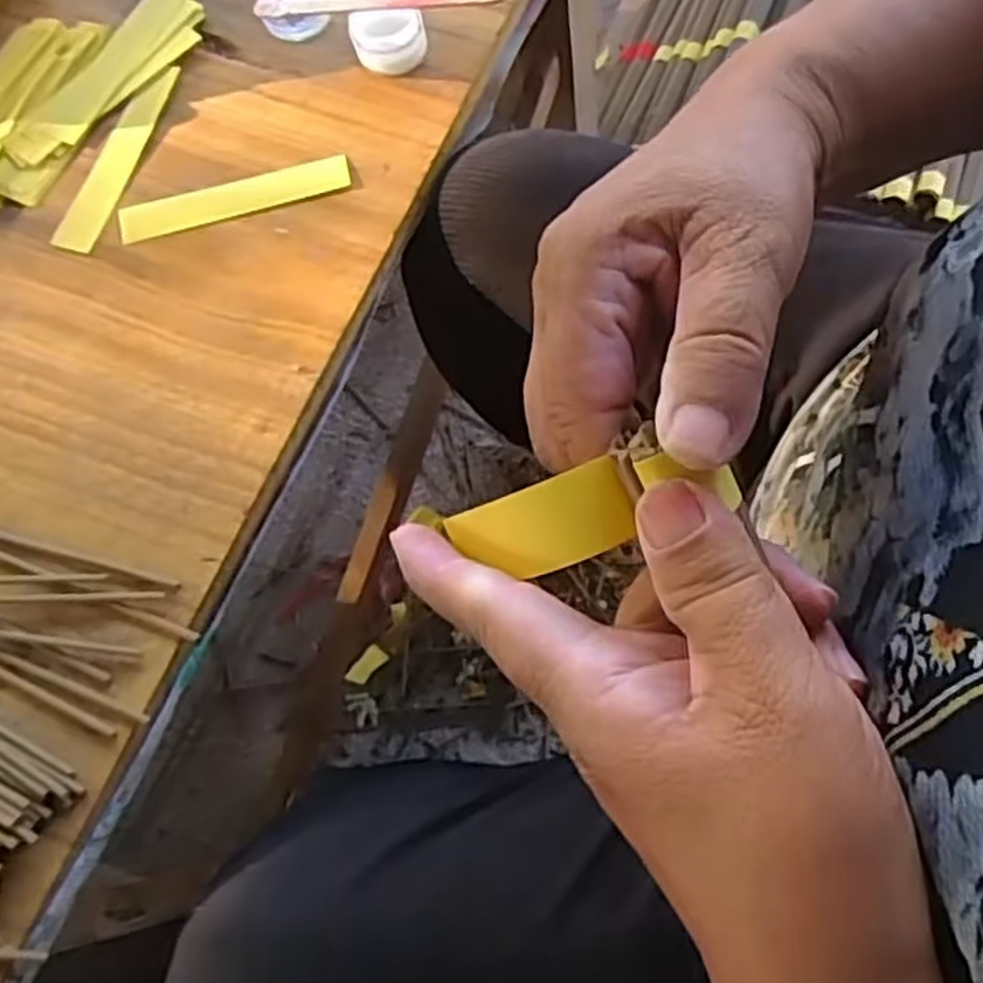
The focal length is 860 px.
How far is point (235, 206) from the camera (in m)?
0.424
